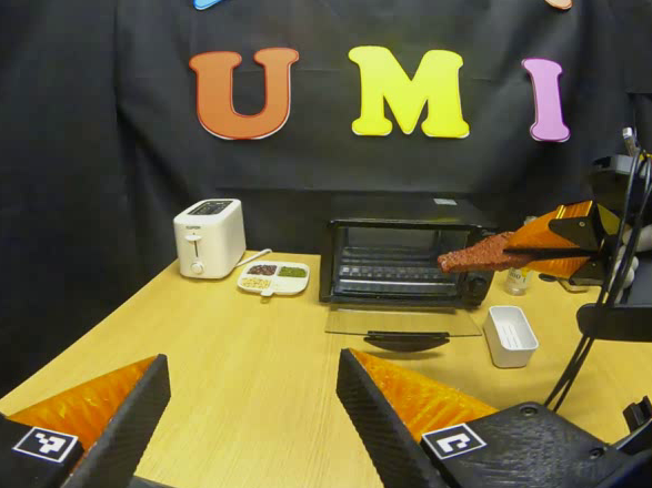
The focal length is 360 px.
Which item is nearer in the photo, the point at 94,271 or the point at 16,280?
the point at 16,280

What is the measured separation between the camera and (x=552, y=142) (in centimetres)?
88.7

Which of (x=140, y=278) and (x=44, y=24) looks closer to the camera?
(x=44, y=24)

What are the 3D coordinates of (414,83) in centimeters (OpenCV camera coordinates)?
(26.7, -49.1, 87.6)

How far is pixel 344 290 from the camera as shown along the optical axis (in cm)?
69.2

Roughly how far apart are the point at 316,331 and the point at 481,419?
0.535 meters

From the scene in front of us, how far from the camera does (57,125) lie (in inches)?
25.74

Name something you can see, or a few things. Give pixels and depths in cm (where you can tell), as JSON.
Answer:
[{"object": "food", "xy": [482, 254]}, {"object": "white toaster", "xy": [209, 237], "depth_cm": 72.6}, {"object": "small divided dish", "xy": [273, 277], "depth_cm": 76.9}, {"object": "black electric oven", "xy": [399, 258], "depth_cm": 80.8}, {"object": "white tray", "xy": [511, 335]}]

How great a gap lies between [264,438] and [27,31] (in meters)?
1.077

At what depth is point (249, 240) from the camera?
99.8 cm

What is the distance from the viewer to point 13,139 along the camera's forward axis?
554 millimetres

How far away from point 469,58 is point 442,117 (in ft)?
0.759

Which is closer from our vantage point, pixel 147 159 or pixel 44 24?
pixel 44 24

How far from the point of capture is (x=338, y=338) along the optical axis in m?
0.584

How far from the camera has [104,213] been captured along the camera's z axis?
853mm

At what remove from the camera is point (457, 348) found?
549mm

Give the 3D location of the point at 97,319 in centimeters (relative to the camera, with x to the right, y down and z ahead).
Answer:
(-66.4, 27.9, 87.9)

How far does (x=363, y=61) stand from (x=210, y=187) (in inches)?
23.67
